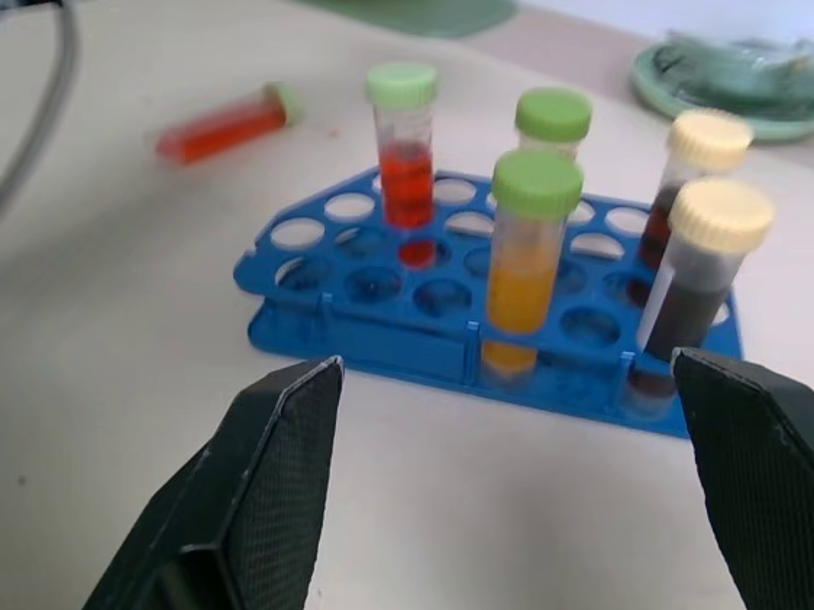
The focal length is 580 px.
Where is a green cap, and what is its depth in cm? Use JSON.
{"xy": [536, 183], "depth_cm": 20.8}
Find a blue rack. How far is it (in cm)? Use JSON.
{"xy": [339, 291], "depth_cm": 26.7}
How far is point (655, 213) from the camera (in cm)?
28.0
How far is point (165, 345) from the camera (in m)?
0.297
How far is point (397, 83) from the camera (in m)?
0.260
